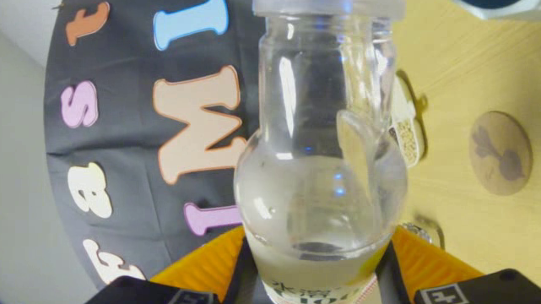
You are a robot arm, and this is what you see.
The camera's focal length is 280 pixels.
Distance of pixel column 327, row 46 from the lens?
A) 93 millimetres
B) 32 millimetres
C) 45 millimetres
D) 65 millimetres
D
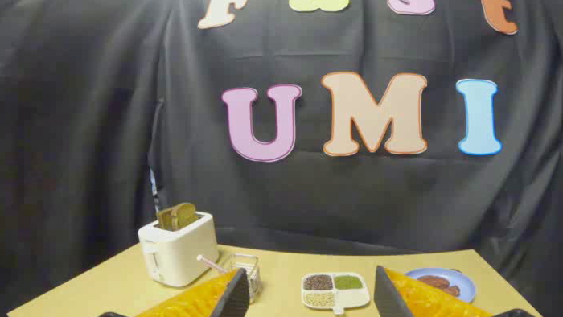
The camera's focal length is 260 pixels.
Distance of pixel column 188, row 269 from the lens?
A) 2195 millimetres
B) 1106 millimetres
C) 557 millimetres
C
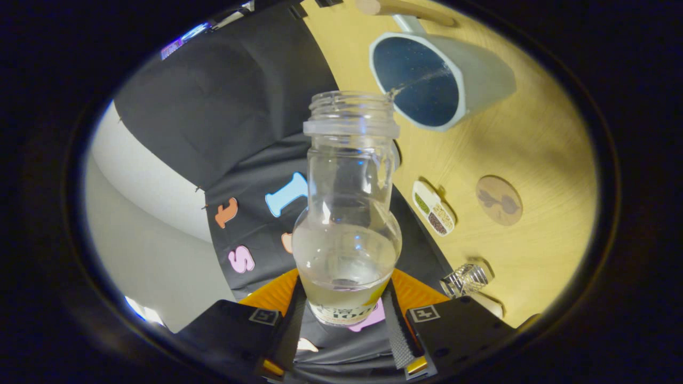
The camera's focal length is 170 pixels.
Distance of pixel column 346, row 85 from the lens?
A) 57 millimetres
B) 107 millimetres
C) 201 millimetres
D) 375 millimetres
D
